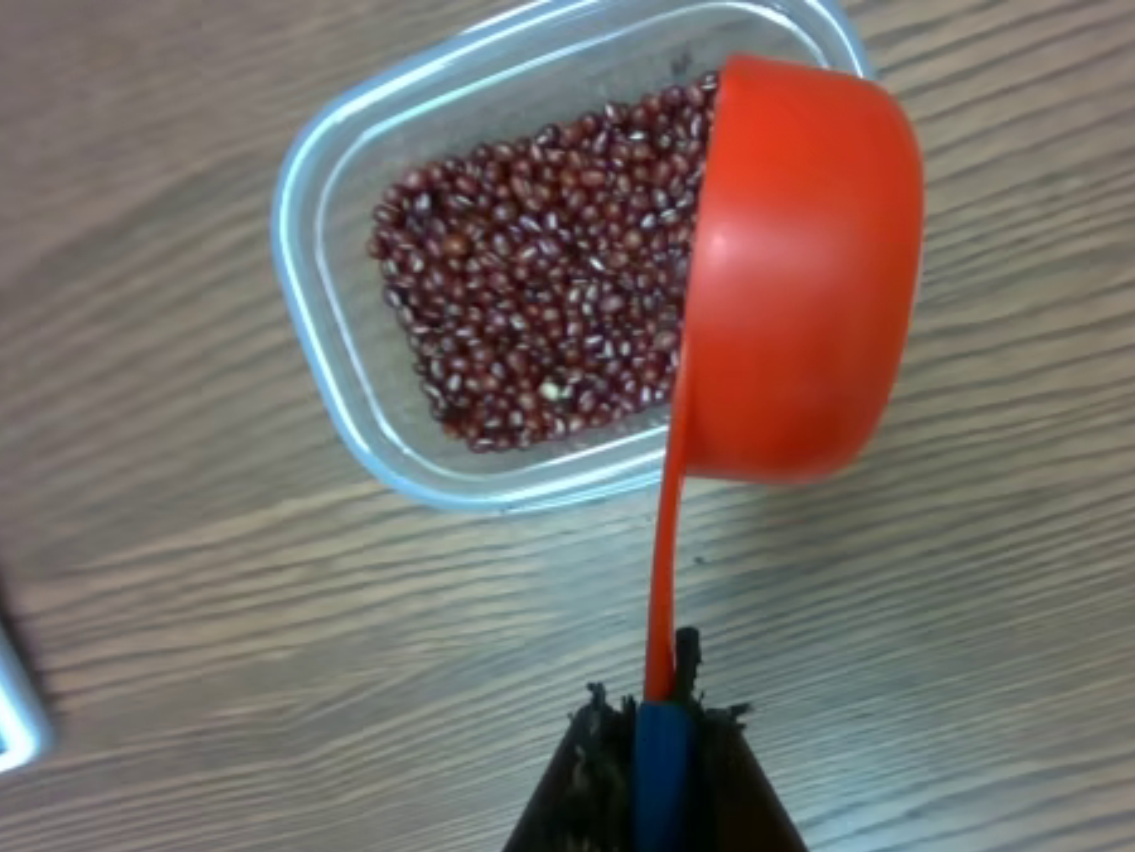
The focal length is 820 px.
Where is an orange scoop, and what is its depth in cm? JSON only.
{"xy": [805, 248], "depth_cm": 11.3}
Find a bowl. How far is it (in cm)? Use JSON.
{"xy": [566, 54], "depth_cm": 20.9}
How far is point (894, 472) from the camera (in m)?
0.28
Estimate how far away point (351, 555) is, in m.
0.29
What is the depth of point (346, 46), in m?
0.28
